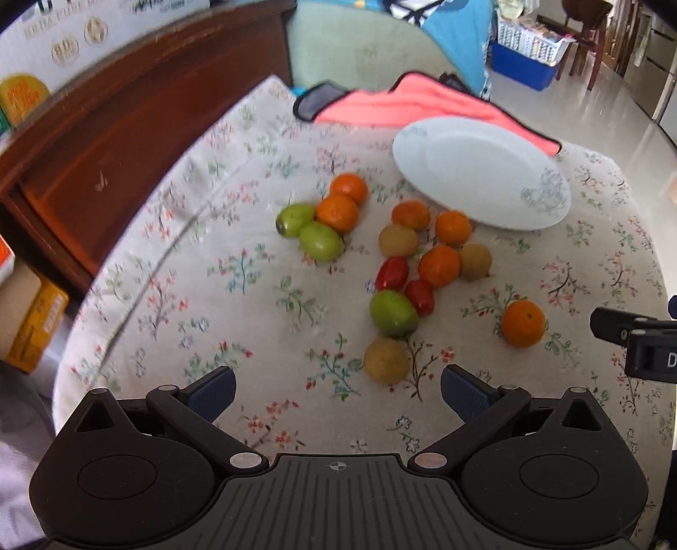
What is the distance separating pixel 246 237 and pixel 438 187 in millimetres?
183

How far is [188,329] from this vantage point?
0.224 m

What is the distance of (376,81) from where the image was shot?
42.6 centimetres

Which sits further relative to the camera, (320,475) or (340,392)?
(340,392)

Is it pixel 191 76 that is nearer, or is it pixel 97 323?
pixel 97 323

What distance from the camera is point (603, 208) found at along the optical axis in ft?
0.918

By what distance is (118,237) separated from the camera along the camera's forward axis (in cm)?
25.8

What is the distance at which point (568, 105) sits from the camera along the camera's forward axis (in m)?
1.174

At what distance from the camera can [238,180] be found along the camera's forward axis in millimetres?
315

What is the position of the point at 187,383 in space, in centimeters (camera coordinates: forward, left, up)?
(20.0, 10.8, -6.4)

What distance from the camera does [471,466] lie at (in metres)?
0.056

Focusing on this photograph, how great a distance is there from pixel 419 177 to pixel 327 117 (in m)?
0.168

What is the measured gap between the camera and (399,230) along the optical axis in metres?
0.232

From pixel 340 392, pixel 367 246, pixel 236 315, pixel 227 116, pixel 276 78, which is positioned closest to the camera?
pixel 340 392

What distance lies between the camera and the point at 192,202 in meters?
0.287

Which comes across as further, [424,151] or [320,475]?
[424,151]

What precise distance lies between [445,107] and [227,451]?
0.435m

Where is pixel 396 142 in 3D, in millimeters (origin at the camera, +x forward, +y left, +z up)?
(313, -63, 164)

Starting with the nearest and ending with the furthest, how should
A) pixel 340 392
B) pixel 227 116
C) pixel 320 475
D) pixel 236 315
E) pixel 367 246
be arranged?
pixel 320 475 < pixel 340 392 < pixel 236 315 < pixel 367 246 < pixel 227 116

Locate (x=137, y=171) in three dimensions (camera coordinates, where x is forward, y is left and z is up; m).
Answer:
(0.252, 0.202, 0.122)

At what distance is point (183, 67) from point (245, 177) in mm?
152

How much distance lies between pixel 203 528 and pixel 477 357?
20.1cm

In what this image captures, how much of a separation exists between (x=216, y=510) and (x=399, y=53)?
53.0 cm
